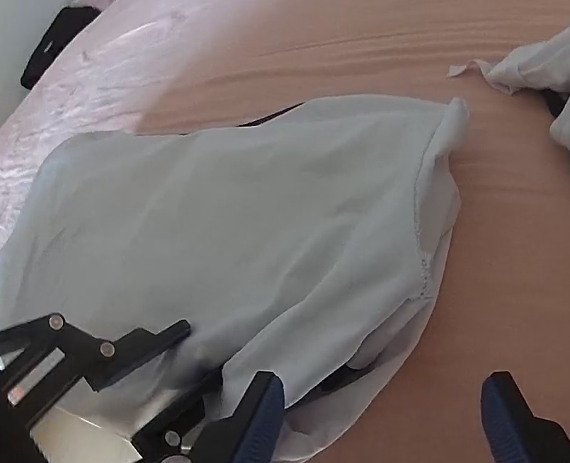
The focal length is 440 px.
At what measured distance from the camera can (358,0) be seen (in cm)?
42.9

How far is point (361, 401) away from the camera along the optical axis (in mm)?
166

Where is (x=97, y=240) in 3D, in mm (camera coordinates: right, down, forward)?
(-129, 4, 279)

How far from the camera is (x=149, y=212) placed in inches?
10.56

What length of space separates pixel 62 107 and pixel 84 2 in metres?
1.832

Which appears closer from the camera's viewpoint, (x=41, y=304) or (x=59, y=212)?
(x=41, y=304)

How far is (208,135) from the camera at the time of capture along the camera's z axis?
28.8cm

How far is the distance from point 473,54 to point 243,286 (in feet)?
0.796

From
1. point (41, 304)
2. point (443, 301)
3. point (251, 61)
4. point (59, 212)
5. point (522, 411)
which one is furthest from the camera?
point (251, 61)

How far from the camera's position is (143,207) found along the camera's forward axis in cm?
27.5

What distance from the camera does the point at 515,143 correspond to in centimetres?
22.3

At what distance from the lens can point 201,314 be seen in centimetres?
20.9

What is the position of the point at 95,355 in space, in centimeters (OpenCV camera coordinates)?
(-8.1, 4.8, 16.4)

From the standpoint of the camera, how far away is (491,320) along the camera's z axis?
0.172 m

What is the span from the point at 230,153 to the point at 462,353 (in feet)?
0.564

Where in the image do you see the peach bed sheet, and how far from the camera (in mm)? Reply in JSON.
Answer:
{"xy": [387, 8], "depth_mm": 391}

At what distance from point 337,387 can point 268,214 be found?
9.5 centimetres

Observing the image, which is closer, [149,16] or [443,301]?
[443,301]
